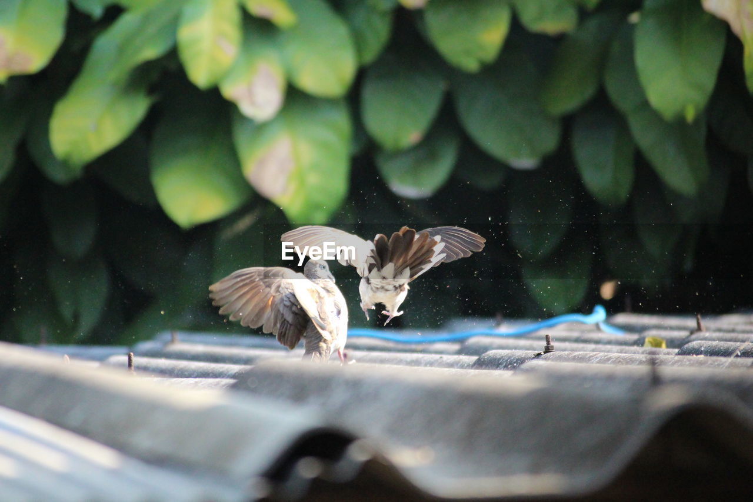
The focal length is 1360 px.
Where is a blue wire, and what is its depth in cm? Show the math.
Position in the image: (492, 332)
Endpoints: (350, 335), (621, 330)
Span in pixels = √((621 − 350)² + (335 − 330)²) = 271 px
Actual span ≈ 39.3 cm
Distance = focal length × actual span / span in pixels = 1360 × 39.3 / 271 = 197.2 cm
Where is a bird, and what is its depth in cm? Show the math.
Position in the image: (390, 257)
Endpoints: (283, 242), (482, 248)
Span in pixels = √((482 − 283)² + (248 − 242)²) = 199 px
Actual span ≈ 25.6 cm
Distance = focal length × actual span / span in pixels = 1360 × 25.6 / 199 = 175.0 cm
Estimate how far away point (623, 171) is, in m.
2.560
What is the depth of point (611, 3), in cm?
261.8
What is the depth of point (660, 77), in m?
2.435
